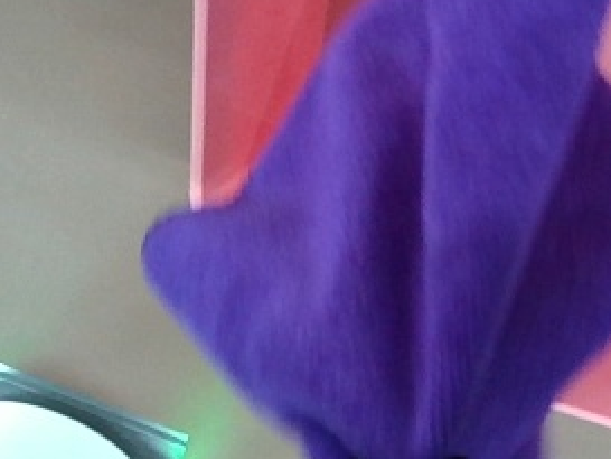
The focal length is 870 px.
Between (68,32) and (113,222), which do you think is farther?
(113,222)

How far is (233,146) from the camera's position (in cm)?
32.3

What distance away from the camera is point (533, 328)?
6.24 inches

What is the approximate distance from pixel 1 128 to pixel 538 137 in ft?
1.262

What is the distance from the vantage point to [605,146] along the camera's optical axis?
172mm

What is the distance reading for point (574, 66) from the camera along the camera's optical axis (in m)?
0.152

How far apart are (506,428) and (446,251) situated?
35mm

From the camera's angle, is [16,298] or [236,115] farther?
[16,298]

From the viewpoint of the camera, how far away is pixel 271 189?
0.614 feet

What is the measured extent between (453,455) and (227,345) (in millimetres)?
49

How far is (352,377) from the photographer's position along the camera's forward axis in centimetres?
15.3

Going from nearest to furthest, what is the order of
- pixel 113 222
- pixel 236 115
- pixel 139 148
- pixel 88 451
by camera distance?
pixel 236 115, pixel 139 148, pixel 113 222, pixel 88 451

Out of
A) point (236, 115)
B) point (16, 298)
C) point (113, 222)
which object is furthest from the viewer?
point (16, 298)

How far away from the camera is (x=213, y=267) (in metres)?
0.184

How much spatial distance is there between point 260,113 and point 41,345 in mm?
329

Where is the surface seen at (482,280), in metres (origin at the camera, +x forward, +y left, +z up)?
(0.149, -0.031, -0.009)

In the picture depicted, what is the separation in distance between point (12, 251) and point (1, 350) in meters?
0.105

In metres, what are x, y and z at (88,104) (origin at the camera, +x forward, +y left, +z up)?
(0.449, 0.104, 0.062)

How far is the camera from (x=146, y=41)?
412 millimetres

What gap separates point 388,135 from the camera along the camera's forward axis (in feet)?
0.554

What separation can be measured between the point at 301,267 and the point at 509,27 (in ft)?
0.198

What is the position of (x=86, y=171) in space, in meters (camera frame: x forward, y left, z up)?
(0.481, 0.112, 0.031)
